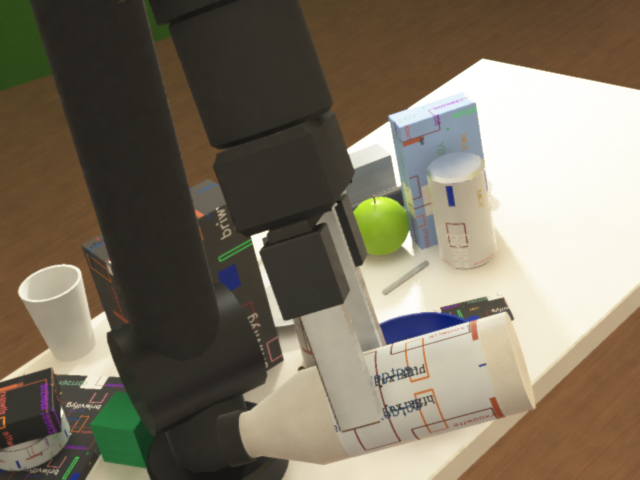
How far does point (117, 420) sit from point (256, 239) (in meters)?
0.405

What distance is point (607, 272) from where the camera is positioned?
1343 mm

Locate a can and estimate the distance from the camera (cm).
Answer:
(462, 210), 135.4 cm

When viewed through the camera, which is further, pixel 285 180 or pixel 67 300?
pixel 67 300

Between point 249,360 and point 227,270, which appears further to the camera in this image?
point 227,270

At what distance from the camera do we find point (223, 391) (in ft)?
3.584

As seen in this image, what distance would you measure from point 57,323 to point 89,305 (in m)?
1.940

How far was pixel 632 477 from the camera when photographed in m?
2.364

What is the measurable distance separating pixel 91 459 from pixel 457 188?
485 mm

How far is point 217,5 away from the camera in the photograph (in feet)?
1.977

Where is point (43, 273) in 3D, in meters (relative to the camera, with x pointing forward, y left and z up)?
(1.402, 0.318, -0.039)

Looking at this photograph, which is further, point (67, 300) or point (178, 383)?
point (67, 300)

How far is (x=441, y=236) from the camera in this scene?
1.390 meters

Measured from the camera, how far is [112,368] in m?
1.372

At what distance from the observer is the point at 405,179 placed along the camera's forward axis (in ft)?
4.648

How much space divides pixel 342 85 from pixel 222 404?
10.201 feet

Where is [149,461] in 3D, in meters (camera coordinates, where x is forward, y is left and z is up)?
(1.170, 0.164, -0.213)

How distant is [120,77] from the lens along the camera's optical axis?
0.891 meters
